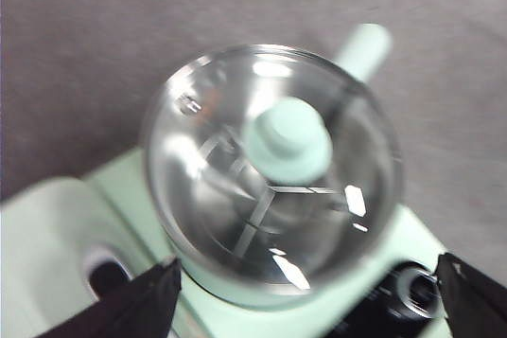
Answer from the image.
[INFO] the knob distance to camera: 21.9 cm
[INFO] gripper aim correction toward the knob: 1.3 cm to the left / 0.7 cm up
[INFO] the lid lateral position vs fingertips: 1.9 cm to the left
